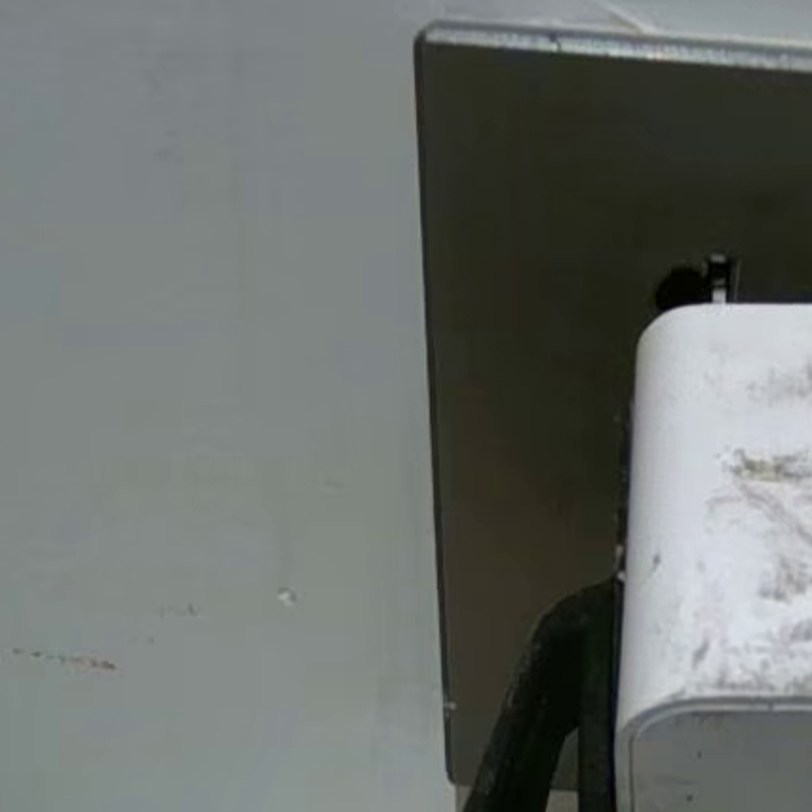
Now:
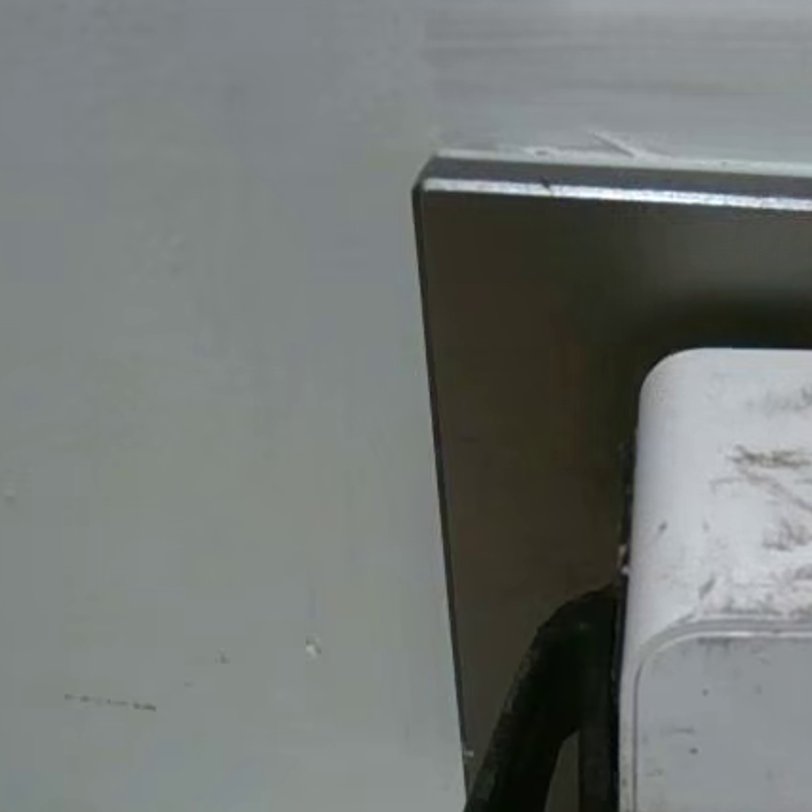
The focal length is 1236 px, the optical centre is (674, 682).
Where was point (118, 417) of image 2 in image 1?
[91, 324]
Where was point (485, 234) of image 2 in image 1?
[488, 101]
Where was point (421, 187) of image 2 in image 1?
[423, 38]
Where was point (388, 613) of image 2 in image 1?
[368, 553]
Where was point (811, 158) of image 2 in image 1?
out of view
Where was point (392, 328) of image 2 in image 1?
[384, 222]
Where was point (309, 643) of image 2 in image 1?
[281, 589]
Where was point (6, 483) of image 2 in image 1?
out of view
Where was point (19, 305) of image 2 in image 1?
out of view
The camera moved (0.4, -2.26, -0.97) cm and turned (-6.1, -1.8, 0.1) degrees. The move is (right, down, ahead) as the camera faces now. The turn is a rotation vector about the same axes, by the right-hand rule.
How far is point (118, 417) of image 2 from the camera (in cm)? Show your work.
Same point in image 1: (91, 324)
Lens distortion: small
With the camera's turn undone = (91, 324) rotated by (6.1, 1.8, -0.1) degrees = (116, 184)
Disparity in y = 184 − 417 = -233 px
Pixels from centre = 184 − 682 = -498 px
Depth = (focal length × move down − pixels from centre × move ahead) / disparity = (1236 × (-2.26) − (-498) × (-0.97)) / (-233) = (-2793.36 − 483.06) / (-233) = -3276.42 / (-233) = 14.1 cm
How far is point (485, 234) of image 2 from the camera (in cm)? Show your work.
Same point in image 1: (488, 101)
Lens distortion: small
With the camera's turn undone = (488, 101) rotated by (6.1, 1.8, -0.1) degrees = (517, -65)
Disparity in y = -65 − 234 = -299 px
Pixels from centre = -65 − 682 = -747 px
Depth = (focal length × move down − pixels from centre × move ahead) / disparity = (1236 × (-2.26) − (-747) × (-0.97)) / (-299) = (-2793.36 − 724.59) / (-299) = -3517.95 / (-299) = 11.8 cm
